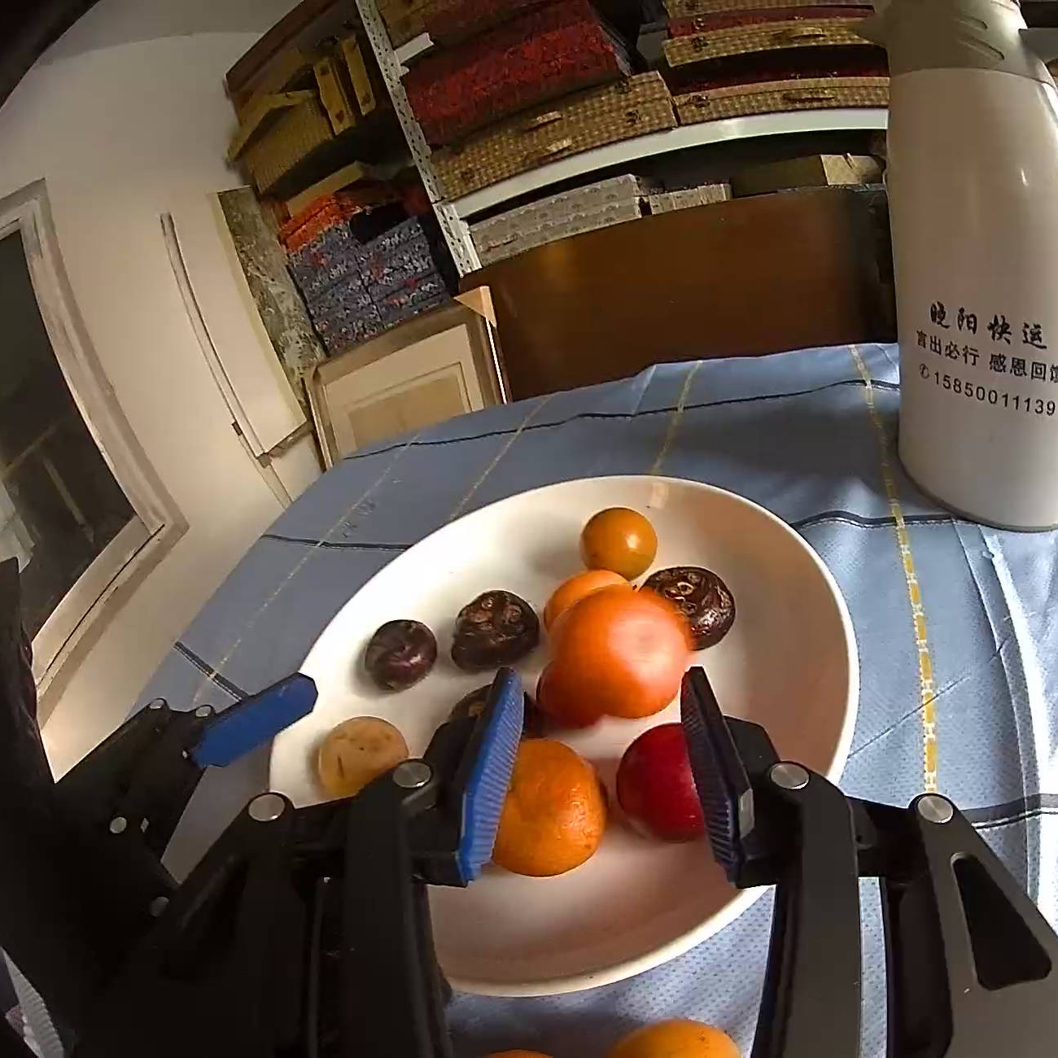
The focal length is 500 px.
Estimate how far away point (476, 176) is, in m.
0.831
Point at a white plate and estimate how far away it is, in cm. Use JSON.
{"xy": [812, 619], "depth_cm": 17.9}
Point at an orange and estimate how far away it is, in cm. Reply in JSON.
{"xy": [618, 652], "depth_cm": 17.6}
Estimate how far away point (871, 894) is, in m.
0.115
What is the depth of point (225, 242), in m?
0.898
